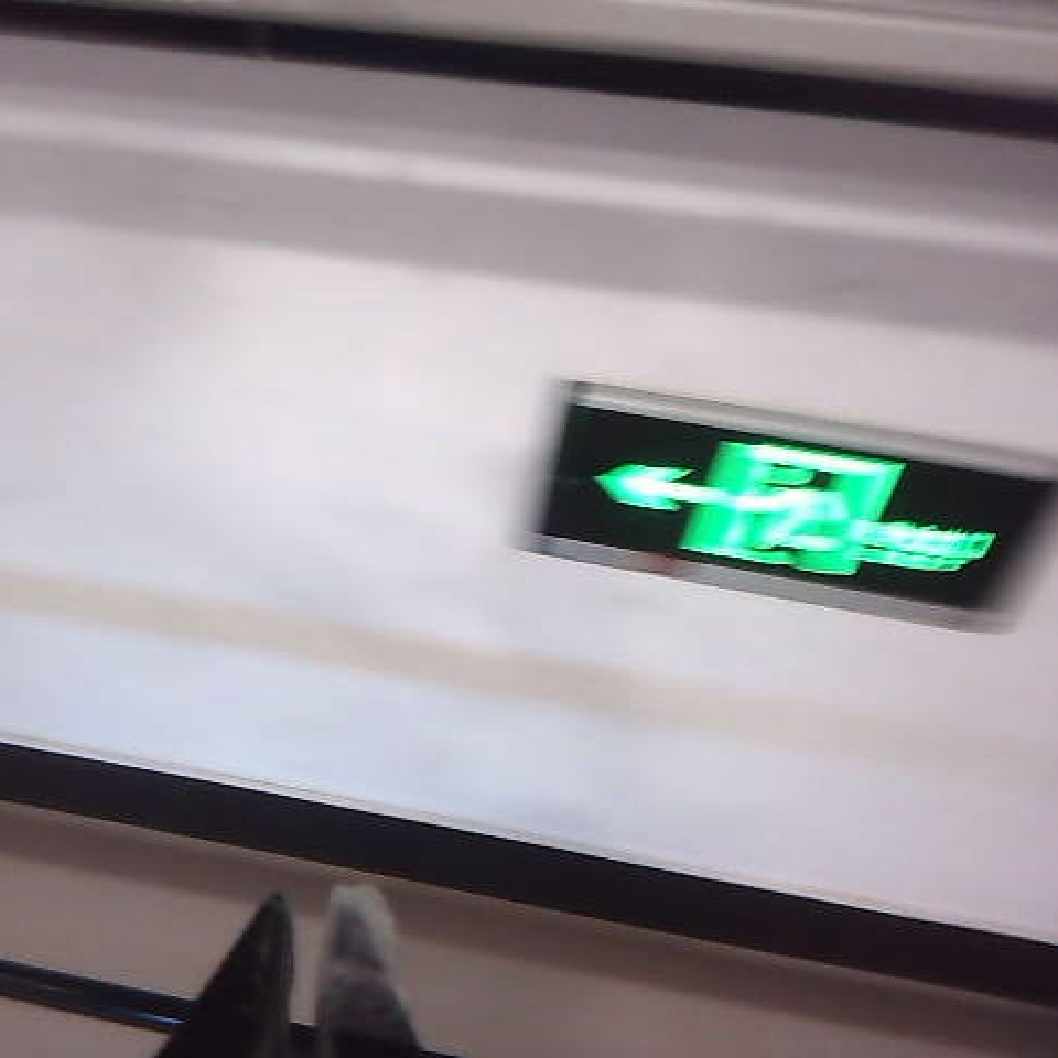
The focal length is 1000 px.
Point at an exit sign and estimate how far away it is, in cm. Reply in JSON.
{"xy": [739, 497], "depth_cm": 76.4}
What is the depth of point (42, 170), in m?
0.723
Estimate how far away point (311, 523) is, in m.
0.854
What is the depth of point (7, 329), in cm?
80.1
